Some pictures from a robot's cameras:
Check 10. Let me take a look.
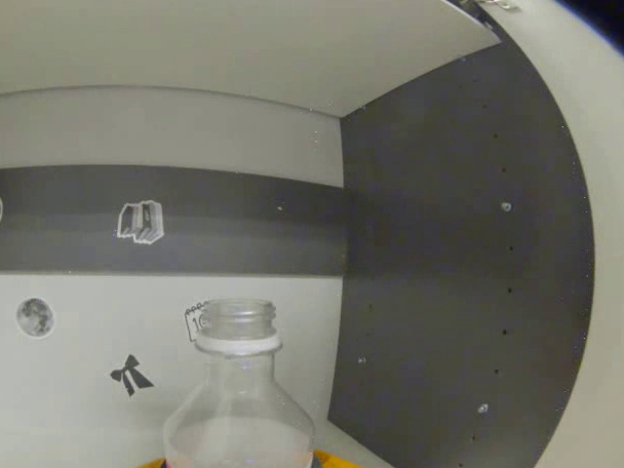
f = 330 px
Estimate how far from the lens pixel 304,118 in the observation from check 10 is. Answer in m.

I'd say 0.402m.

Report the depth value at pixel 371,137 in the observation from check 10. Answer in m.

0.369m or so.

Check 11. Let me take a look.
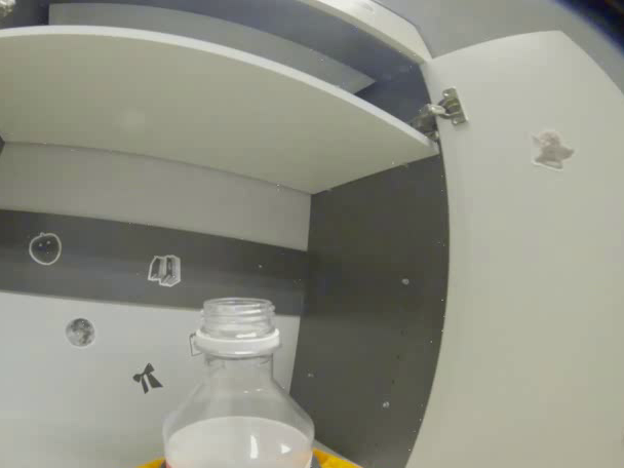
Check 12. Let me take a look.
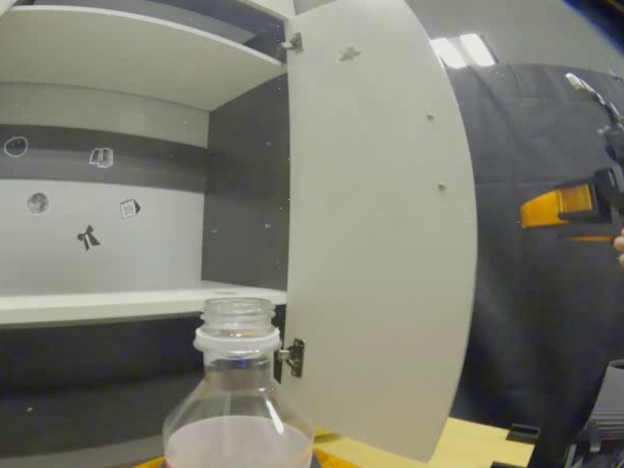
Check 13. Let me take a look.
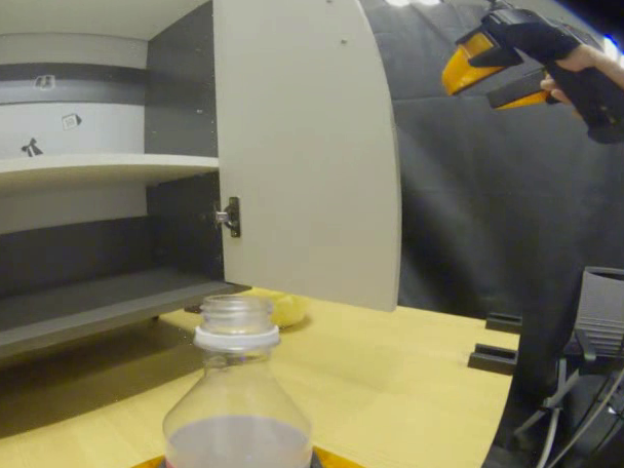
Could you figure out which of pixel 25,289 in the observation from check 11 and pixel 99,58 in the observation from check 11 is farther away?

Pixel 25,289 in the observation from check 11 is further away.

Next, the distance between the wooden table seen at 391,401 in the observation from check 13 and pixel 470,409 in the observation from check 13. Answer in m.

I'd say 0.113m.

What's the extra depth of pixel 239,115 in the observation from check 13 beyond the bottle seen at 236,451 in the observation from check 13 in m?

Pixel 239,115 in the observation from check 13 is 0.367m farther back.

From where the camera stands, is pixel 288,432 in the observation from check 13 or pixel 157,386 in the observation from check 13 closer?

Going with pixel 288,432 in the observation from check 13.

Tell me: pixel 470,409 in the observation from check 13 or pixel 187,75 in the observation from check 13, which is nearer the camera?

Pixel 470,409 in the observation from check 13.

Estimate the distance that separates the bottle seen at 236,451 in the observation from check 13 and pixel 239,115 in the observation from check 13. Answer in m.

I'd say 0.467m.

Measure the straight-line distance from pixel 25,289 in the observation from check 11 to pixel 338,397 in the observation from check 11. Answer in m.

About 0.464m, straight-line.

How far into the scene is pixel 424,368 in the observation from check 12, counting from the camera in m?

Depth: 0.330m.

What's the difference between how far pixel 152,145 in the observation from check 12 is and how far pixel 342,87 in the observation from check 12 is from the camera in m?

Estimated 0.155m.

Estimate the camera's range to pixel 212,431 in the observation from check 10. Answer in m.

0.087m.

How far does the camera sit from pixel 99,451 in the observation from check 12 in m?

Around 0.244m.

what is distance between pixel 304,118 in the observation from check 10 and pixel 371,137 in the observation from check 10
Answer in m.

I'd say 0.092m.

